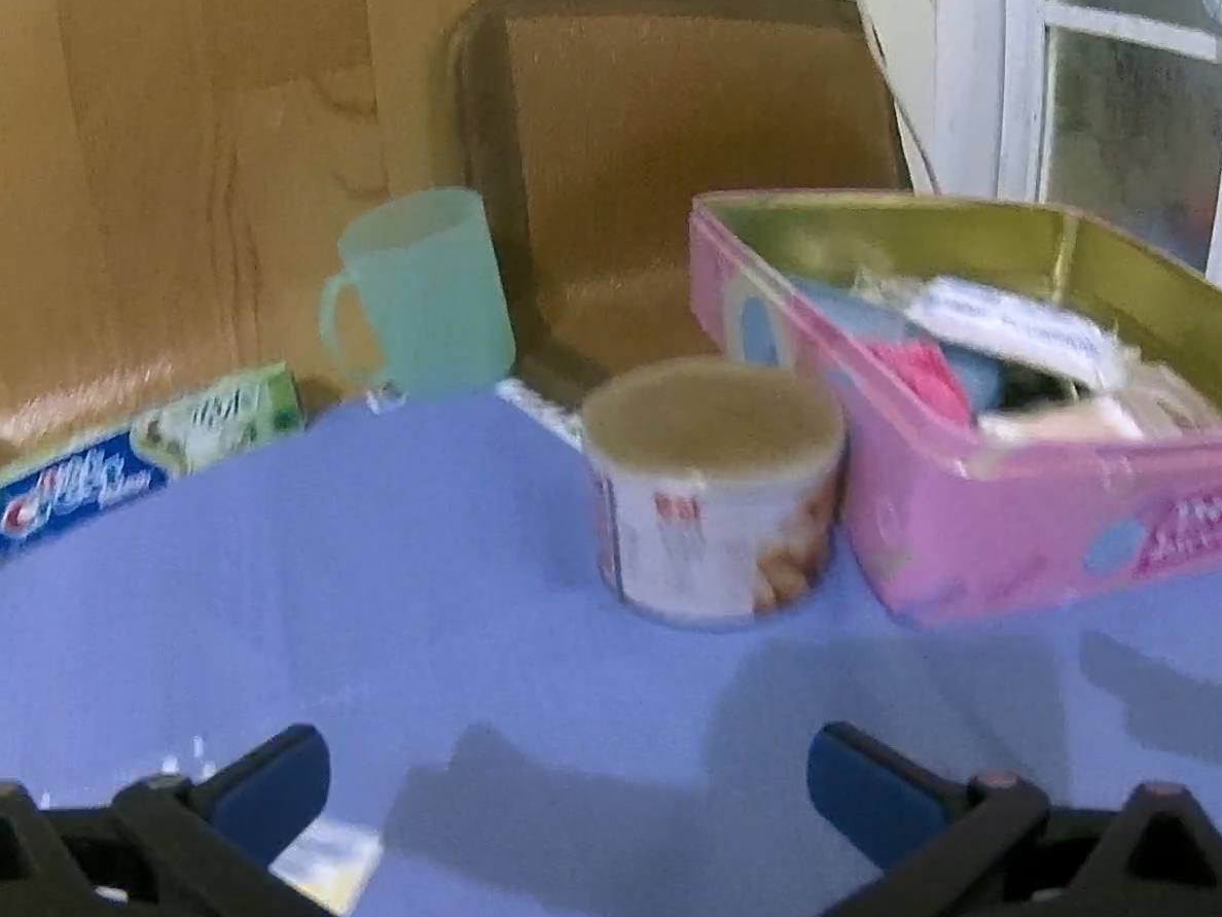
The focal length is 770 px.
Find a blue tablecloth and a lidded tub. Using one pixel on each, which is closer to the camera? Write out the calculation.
Blue tablecloth: at (406, 589), depth: about 26.7 cm
Lidded tub: at (712, 504), depth: about 21.1 cm
Compare the depths: 21.1 < 26.7
Answer: lidded tub
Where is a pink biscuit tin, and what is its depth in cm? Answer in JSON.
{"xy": [1074, 526], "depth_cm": 20.3}
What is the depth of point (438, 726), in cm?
21.4
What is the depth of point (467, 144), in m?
0.406
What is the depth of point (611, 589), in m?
0.256
